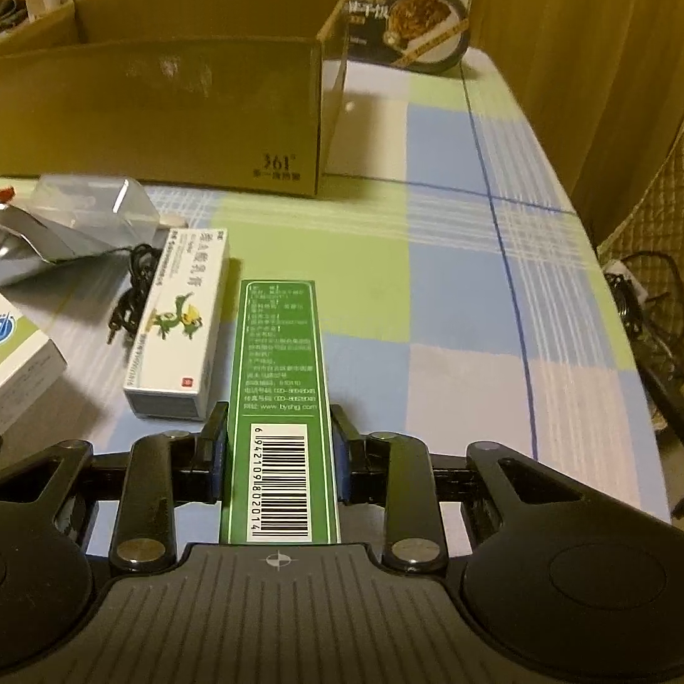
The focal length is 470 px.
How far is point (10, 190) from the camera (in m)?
0.369
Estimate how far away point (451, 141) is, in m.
0.430
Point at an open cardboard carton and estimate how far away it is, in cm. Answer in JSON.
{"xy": [154, 120], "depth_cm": 33.1}
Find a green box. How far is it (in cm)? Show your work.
Position in the image: (283, 409)
Endpoints: (228, 412), (330, 412)
Size in the image = 330 - 228 = 102 px
Actual size ~ 2.7 cm
Distance from the camera = focal length * actual size / size in the image = 470 * 2.7 / 102 = 12.4 cm
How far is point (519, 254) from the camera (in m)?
0.319
